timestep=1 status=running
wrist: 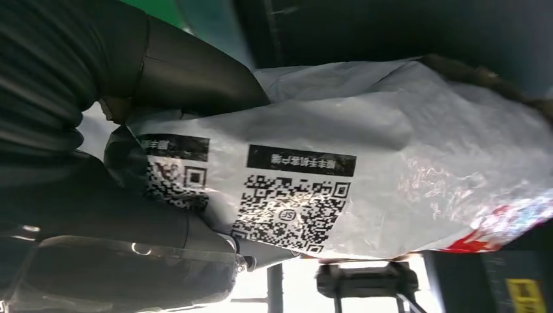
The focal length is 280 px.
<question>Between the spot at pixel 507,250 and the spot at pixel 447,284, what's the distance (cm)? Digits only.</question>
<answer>7.2</answer>
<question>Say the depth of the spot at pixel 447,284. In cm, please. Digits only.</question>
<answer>29.2</answer>
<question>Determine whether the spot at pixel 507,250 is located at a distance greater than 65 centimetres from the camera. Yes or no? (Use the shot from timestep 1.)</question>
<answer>no</answer>
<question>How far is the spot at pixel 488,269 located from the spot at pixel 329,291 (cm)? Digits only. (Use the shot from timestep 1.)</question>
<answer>28.1</answer>
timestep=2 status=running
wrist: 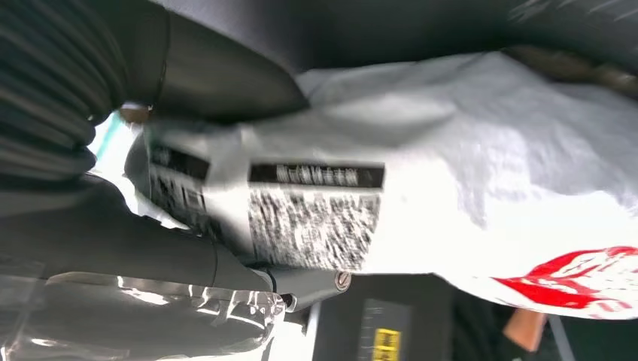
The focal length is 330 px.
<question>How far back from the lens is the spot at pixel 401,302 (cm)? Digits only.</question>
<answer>35.6</answer>
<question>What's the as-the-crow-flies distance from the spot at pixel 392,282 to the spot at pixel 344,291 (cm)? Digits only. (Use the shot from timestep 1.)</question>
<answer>8.4</answer>
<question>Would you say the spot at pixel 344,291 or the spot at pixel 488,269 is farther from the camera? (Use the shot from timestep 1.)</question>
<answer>spot at pixel 344,291</answer>
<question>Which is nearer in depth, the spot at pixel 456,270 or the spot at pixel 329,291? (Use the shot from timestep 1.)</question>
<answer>spot at pixel 456,270</answer>
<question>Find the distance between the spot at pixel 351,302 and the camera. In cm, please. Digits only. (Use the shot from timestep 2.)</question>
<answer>35.2</answer>
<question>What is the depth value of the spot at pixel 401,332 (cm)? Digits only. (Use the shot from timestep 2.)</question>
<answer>34.6</answer>
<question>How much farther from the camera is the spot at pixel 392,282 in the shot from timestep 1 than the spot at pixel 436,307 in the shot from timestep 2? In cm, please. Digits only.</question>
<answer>12.3</answer>
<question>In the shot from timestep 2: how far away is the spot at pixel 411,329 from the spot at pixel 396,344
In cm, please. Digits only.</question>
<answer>2.2</answer>
